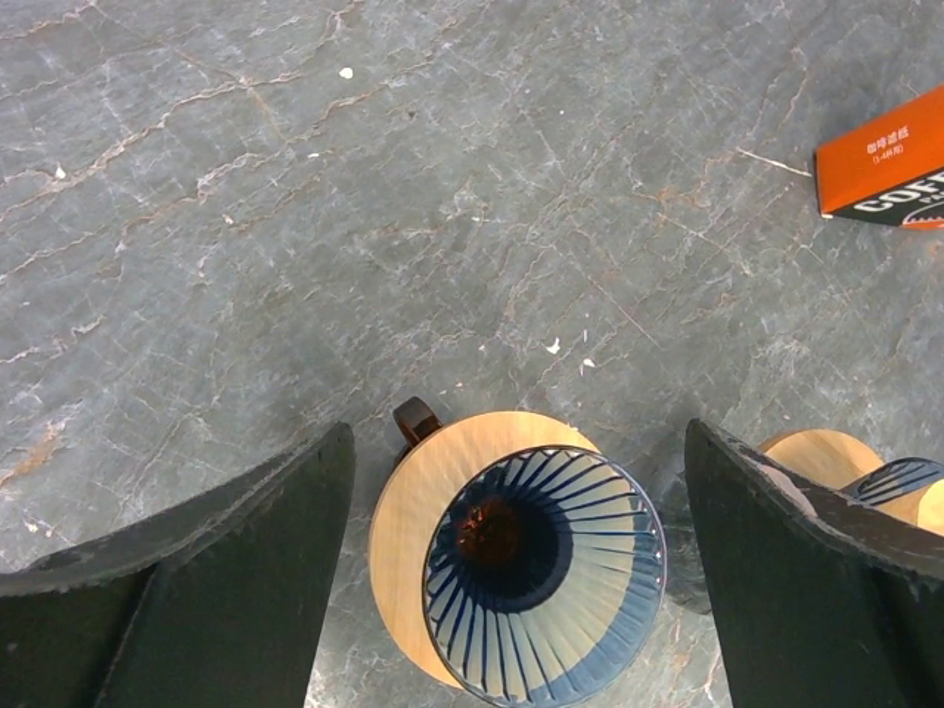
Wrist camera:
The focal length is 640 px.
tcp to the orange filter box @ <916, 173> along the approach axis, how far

26.7 centimetres

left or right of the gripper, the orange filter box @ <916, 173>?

right

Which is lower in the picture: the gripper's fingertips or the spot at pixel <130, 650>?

the spot at pixel <130, 650>

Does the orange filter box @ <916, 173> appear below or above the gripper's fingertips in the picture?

above

